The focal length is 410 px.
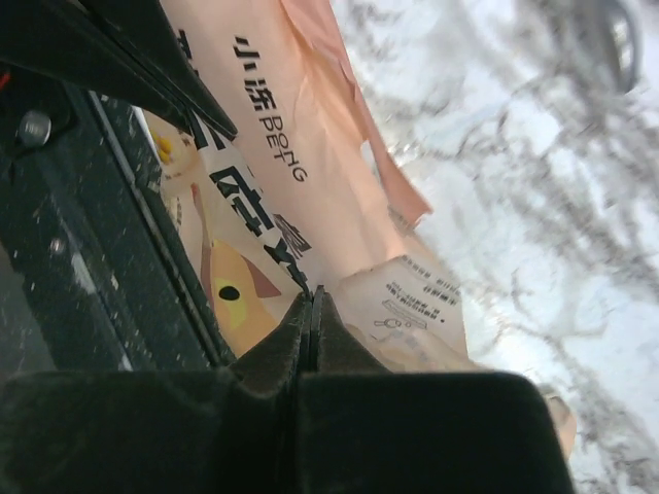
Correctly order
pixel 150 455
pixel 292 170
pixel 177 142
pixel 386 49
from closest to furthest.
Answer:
pixel 150 455
pixel 177 142
pixel 292 170
pixel 386 49

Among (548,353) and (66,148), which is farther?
(66,148)

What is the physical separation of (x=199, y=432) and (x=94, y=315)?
353mm

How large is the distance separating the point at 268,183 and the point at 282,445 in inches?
5.18

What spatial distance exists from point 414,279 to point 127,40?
157mm

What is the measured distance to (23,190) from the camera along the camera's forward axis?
34.3 cm

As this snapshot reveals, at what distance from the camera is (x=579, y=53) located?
27.8 cm

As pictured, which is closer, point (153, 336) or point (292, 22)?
point (292, 22)

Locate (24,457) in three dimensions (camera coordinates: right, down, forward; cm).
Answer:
(-2.3, 1.6, 3.0)

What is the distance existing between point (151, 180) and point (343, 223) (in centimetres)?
21.2

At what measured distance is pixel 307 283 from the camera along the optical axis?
0.150 metres

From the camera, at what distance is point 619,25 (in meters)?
0.232

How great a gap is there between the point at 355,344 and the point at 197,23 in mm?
134

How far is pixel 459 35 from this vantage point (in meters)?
0.292

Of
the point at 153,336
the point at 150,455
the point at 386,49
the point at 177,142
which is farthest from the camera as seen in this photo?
the point at 153,336

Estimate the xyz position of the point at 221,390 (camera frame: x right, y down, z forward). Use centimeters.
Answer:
(-1.0, 1.3, 3.7)

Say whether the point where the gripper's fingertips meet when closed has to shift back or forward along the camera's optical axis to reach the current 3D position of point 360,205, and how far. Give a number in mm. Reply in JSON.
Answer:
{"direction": "forward", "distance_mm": 54}

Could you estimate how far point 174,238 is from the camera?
32.9cm

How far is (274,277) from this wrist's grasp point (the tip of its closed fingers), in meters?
0.019

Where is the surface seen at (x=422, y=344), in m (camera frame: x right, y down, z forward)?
(0.040, 0.042, 0.178)

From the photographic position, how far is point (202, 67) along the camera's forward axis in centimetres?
15.3

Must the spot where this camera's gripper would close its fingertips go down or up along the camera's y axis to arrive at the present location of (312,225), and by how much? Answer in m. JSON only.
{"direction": "up", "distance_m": 0.030}

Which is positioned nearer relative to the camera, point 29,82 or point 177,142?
point 177,142

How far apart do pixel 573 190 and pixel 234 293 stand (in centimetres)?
24.0

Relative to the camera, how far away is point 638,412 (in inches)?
10.50

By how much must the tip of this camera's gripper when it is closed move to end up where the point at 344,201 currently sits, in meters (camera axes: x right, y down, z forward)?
(0.012, -0.043, 0.048)

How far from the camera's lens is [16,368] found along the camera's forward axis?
1.118 ft
